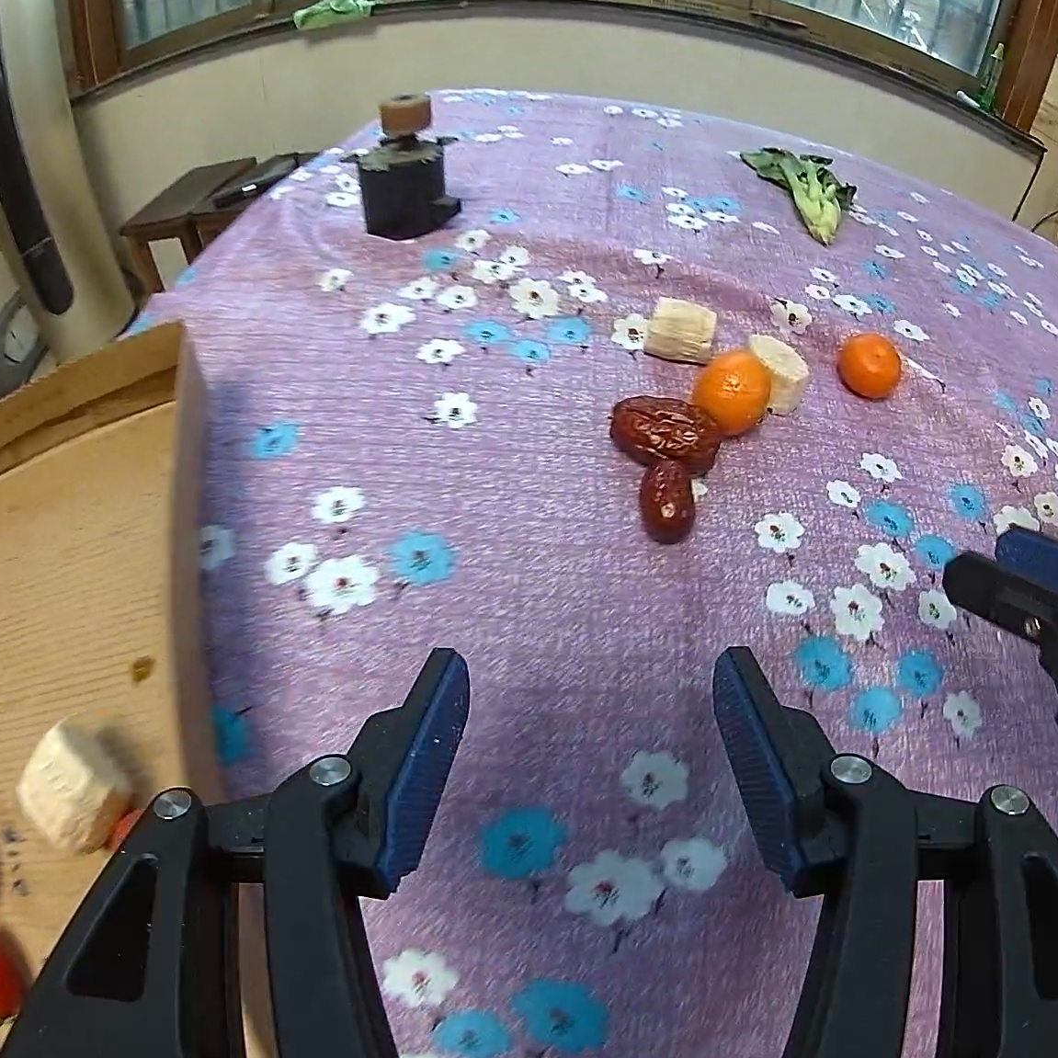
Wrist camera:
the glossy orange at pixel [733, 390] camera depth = 21.9 cm
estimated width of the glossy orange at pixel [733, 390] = 3.1 cm
